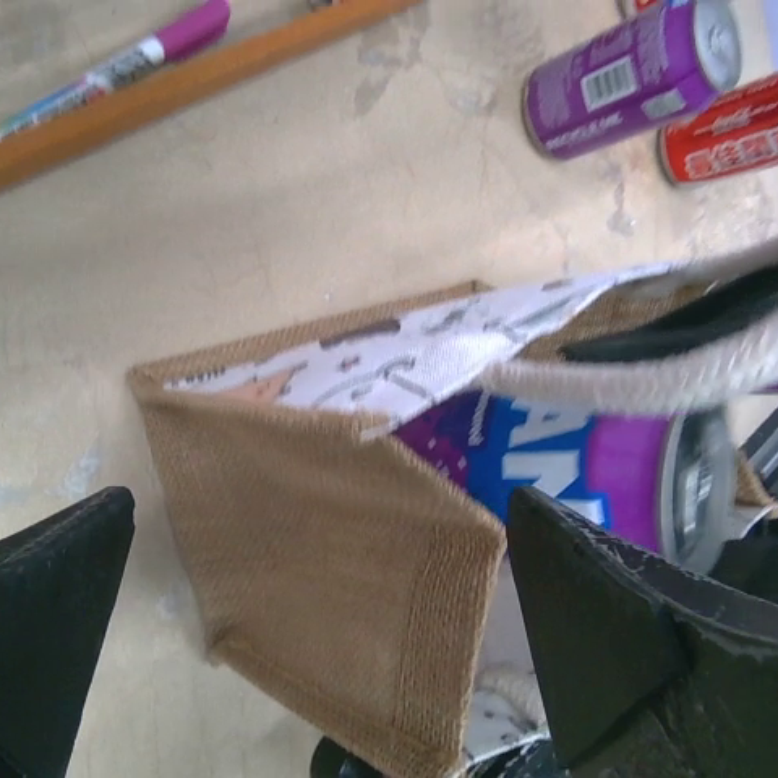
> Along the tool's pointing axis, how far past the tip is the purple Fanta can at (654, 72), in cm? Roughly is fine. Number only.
28
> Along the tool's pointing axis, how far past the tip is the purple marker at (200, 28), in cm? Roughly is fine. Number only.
22
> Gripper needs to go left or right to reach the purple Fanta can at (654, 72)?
right
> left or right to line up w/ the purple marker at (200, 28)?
left
